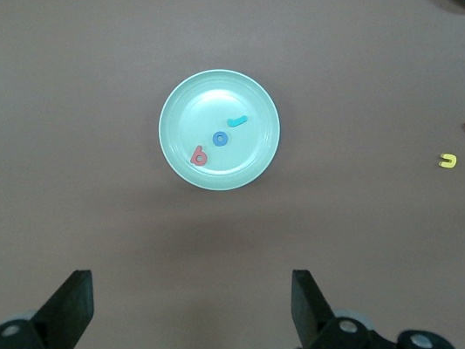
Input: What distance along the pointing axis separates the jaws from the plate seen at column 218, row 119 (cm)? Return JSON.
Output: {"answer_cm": 41.4}
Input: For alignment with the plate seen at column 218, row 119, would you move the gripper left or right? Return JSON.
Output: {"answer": "right"}
